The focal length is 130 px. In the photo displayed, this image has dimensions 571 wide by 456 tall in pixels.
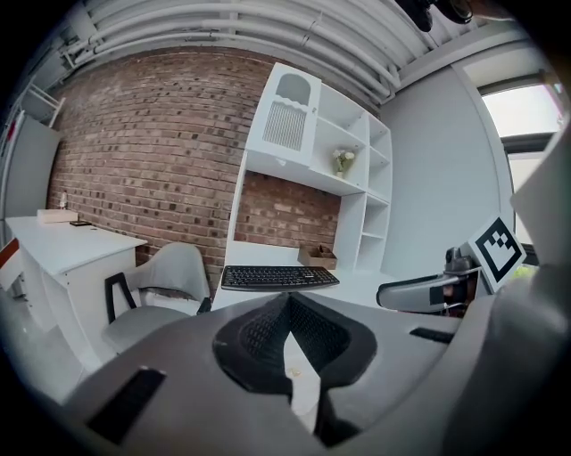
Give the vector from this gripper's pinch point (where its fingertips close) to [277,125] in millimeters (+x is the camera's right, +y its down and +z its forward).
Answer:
(-54, -517, 421)

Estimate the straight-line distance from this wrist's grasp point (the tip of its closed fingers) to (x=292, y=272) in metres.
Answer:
0.439

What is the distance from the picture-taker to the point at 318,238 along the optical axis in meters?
1.012

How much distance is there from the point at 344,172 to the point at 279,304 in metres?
1.016

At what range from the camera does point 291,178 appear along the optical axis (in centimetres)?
79.0

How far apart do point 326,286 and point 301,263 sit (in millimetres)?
337

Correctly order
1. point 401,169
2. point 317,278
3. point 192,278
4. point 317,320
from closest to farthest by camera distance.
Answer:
point 317,320 < point 317,278 < point 192,278 < point 401,169

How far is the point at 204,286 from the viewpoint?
55.2cm

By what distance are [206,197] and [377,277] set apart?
1166mm

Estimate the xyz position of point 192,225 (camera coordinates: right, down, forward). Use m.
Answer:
(-0.580, -0.002, 0.726)

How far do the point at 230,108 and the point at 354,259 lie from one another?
4.287ft

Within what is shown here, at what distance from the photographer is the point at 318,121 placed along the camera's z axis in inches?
24.78

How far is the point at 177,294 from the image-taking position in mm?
721

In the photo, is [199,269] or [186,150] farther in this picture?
[186,150]

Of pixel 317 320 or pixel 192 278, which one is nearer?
pixel 317 320

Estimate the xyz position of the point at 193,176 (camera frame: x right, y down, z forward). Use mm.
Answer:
(-577, -304, 703)

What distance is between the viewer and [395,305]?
0.382 feet

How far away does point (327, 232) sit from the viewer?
3.406 ft

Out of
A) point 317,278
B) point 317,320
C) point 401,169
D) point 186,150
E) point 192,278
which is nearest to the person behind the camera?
point 317,320

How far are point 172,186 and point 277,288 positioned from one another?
842mm

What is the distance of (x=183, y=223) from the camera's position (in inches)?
27.81

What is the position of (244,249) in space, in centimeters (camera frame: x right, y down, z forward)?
(-25.1, 13.8, 75.9)

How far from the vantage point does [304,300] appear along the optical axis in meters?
0.090

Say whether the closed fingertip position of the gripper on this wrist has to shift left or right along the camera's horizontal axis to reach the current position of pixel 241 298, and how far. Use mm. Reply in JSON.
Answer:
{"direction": "left", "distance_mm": 136}

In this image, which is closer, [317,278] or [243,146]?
[317,278]

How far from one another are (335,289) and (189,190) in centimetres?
94.8

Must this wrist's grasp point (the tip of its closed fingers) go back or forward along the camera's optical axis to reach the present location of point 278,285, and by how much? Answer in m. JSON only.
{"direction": "forward", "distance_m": 0.317}
